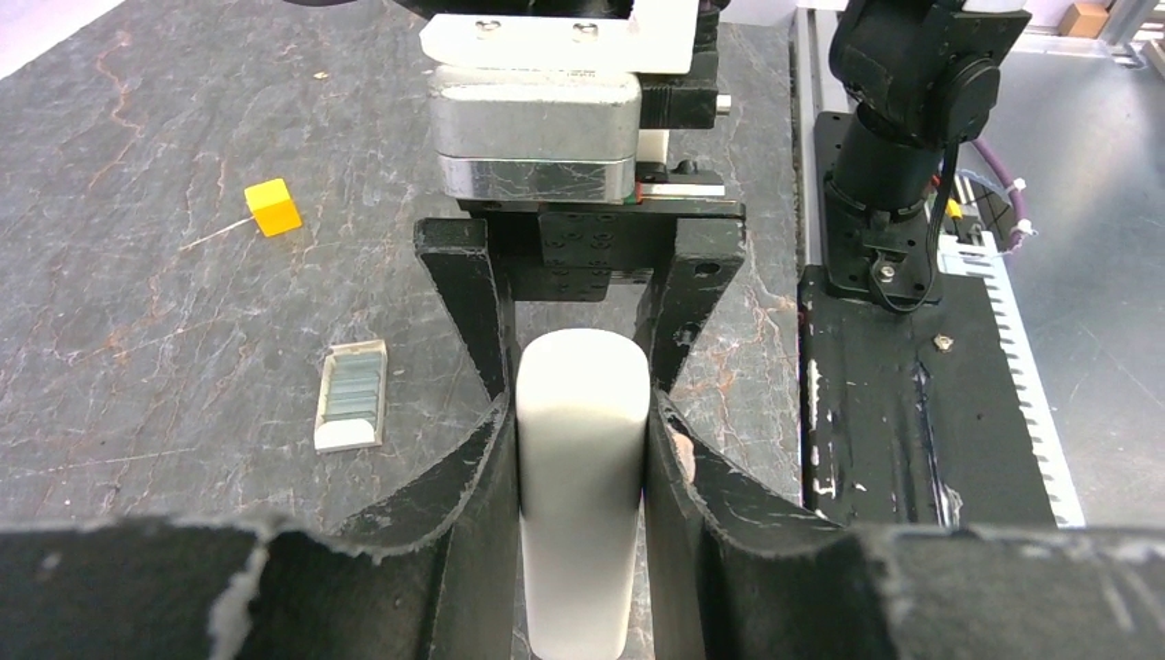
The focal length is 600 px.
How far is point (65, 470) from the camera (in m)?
0.301
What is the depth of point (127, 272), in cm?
38.6
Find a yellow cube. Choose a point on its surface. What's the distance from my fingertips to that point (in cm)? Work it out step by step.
Where the fingertips would meet: at (584, 406), depth: about 14.9 cm
Yellow cube: at (268, 198), depth: about 39.4 cm
Forward = object depth - fingertip depth = 39.4 - 14.9 = 24.5 cm
Right of the fingertips: about -21.4 cm
Down from the fingertips: about -10.7 cm
Distance = sqrt(forward^2 + right^2 + down^2) = sqrt(24.5^2 + (-21.4)^2 + (-10.7)^2) = 34.2 cm
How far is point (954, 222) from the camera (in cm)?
41.6
